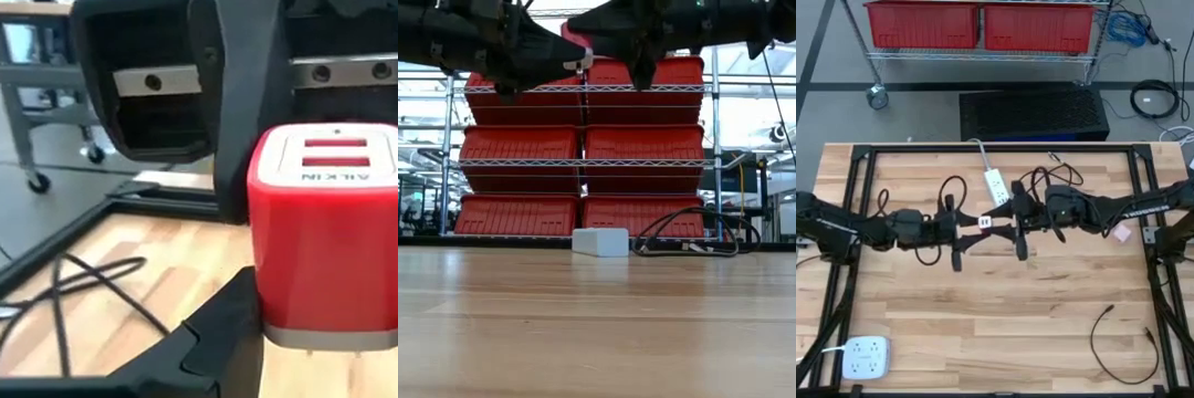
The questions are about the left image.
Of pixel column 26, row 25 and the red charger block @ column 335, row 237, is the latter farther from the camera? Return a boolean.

False

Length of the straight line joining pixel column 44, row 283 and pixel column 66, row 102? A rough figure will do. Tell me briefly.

Estimated: 9 ft.

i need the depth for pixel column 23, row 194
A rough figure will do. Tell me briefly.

Looks like 9 ft.

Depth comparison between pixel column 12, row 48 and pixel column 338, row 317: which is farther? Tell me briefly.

Pixel column 12, row 48, it's more distant.

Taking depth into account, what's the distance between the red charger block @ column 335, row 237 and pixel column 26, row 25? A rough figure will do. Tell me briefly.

That's roughly 9 ft.

